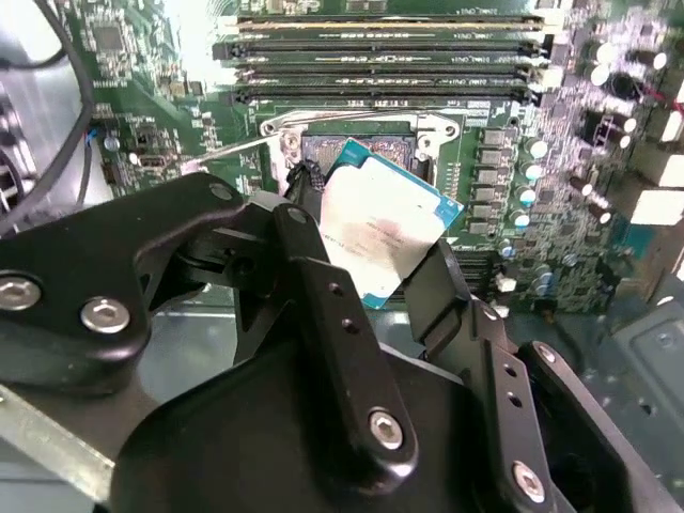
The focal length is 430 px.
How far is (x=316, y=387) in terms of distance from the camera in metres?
0.073

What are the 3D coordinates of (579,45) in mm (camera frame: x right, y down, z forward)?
(112, -97, 196)

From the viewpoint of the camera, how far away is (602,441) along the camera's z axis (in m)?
0.091

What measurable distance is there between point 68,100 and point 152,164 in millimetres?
63

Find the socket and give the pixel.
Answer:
(329, 150)

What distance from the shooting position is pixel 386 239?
15.3 cm

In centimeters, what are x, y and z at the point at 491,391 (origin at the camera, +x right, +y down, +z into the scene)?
(3.1, 2.8, 8.6)

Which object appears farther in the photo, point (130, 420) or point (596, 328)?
point (596, 328)

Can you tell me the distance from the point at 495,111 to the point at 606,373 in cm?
15.1

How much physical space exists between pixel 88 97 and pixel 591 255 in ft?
0.954

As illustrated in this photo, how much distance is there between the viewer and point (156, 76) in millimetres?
212

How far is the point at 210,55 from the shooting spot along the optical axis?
206 millimetres

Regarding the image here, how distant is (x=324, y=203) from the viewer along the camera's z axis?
14.5 cm

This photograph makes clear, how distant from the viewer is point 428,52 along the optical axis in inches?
7.85

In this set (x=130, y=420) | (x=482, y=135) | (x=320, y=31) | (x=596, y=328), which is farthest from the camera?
(x=596, y=328)

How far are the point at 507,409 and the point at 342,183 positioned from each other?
8.6 cm

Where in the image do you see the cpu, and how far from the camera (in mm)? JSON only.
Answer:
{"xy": [385, 230], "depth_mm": 150}

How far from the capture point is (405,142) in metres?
0.221

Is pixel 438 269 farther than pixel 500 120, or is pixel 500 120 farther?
pixel 500 120
